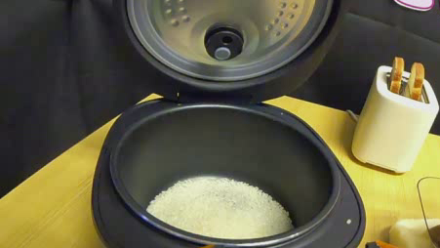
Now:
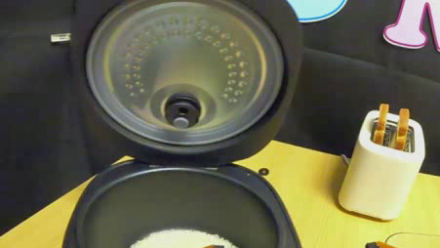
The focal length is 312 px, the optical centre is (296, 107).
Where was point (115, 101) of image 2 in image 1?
[153, 32]
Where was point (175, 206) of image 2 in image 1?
[210, 146]
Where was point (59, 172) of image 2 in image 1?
[53, 132]
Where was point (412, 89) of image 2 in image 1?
[417, 49]
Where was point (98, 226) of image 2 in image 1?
[132, 163]
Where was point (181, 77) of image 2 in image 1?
[228, 7]
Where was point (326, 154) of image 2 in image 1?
[332, 109]
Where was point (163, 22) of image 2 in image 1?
out of view
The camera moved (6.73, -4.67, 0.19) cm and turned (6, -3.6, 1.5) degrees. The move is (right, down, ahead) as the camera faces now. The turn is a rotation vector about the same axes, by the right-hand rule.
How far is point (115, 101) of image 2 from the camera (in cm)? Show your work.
Same point in image 1: (153, 32)
Lens distortion: too large to triangulate
Depth by eye ≈ 30.0 cm
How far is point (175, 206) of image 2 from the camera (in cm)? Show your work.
Same point in image 1: (210, 146)
Lens distortion: too large to triangulate
Depth by eye ≈ 35.0 cm
